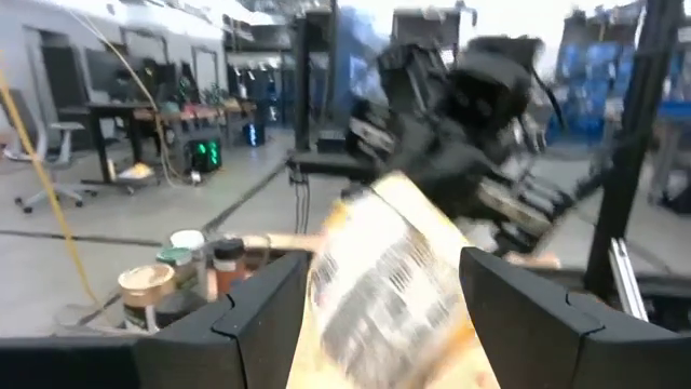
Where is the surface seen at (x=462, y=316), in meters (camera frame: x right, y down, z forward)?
(0.053, 0.055, 0.162)

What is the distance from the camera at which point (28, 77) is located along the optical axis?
13.141ft

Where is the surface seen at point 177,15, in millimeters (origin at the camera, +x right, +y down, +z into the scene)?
(-2325, -2481, 4715)

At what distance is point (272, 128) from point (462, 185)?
5560mm

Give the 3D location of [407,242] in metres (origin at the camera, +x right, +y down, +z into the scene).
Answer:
(0.030, 0.023, 0.178)

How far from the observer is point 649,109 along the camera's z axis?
523 millimetres

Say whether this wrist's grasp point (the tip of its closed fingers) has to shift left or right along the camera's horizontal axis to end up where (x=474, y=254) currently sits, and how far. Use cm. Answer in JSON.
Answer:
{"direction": "right", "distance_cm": 2.5}

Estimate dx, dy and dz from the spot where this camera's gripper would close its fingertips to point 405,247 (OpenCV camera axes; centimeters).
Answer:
(1.9, 0.6, 6.8)

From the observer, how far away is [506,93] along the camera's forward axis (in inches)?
9.50

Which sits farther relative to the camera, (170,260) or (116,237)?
(116,237)

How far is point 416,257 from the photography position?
6.85 inches

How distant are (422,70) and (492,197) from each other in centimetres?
30.6

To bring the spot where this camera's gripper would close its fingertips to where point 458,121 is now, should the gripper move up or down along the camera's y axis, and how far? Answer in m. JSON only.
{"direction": "up", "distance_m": 0.079}

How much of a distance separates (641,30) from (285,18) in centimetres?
545.0

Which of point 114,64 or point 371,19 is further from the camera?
point 114,64

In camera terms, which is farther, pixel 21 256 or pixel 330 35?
pixel 21 256

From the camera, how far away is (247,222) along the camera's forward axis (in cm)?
306.3

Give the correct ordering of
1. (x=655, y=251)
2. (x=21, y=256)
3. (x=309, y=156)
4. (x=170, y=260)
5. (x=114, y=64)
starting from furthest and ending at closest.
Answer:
1. (x=114, y=64)
2. (x=655, y=251)
3. (x=21, y=256)
4. (x=309, y=156)
5. (x=170, y=260)

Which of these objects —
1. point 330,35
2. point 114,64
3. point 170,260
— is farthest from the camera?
point 114,64

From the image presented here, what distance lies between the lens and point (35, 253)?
2408 millimetres

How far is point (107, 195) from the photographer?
11.729 ft

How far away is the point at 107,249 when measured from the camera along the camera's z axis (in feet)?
8.27

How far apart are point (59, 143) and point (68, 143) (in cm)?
7.8

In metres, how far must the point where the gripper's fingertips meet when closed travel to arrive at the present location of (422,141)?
0.16

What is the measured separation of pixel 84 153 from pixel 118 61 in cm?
100.8

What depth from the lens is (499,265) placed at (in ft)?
0.29

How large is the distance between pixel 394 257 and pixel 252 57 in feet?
18.64
